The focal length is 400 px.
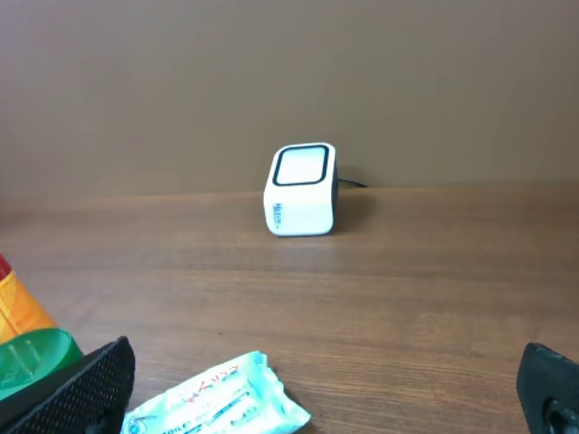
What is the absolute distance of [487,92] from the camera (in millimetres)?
504

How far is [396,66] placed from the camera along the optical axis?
20.68 inches

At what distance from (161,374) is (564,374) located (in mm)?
339

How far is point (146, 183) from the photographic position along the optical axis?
0.753 m

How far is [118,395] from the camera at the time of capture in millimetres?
92

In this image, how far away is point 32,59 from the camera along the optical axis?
69.8 centimetres

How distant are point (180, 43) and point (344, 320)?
475mm

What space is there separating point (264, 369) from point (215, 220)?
1.121 ft

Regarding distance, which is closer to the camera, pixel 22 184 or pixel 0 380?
pixel 0 380

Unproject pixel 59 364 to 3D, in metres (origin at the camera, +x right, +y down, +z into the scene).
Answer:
(-0.144, 0.093, 0.264)

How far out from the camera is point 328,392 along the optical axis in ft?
0.982

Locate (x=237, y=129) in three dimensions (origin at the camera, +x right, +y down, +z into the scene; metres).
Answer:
(-0.081, -0.140, 0.644)

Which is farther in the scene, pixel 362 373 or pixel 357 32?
pixel 357 32

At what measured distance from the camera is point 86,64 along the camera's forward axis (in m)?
0.670

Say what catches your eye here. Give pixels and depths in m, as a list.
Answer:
- teal wipes packet (214, 403): 0.277 m
- green-lidded jar (10, 370): 0.265 m
- white barcode scanner (302, 189): 0.503 m

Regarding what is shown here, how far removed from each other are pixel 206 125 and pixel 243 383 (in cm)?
46.8

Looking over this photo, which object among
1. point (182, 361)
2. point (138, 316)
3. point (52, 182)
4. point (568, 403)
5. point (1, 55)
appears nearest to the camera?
point (568, 403)

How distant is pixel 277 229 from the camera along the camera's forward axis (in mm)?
523
